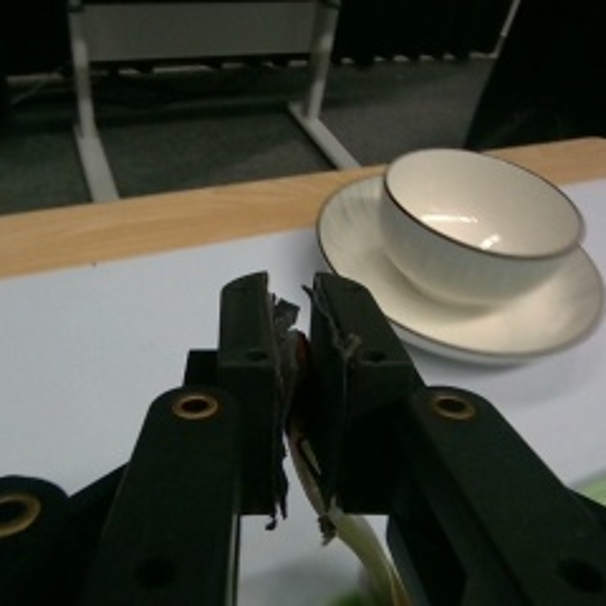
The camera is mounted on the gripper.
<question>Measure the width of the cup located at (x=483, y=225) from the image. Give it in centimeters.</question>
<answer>11.2 centimeters.</answer>
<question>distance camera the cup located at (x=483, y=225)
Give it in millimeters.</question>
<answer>360 millimeters.</answer>
